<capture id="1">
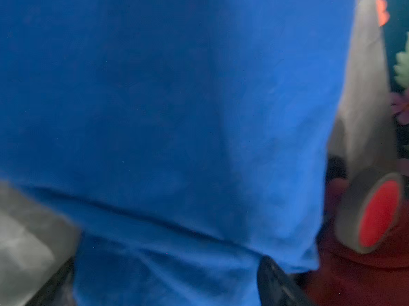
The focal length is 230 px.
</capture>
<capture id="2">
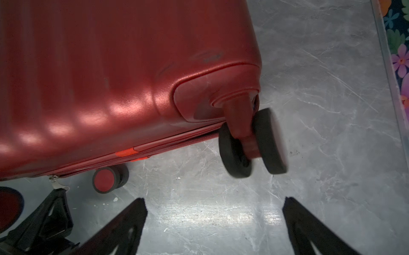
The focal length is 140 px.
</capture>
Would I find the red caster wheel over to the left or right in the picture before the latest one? Right.
